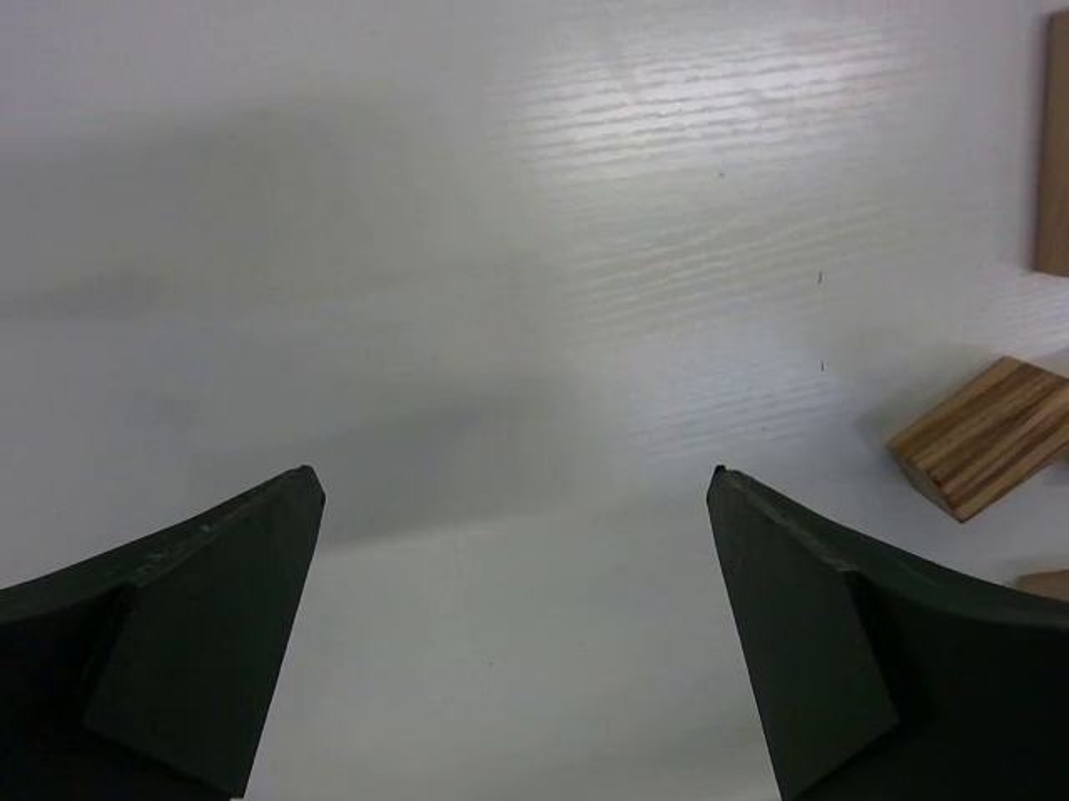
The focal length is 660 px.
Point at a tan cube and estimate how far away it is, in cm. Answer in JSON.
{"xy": [986, 441], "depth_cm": 24.1}
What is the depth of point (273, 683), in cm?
12.3
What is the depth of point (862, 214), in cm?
23.3
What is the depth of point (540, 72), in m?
0.205
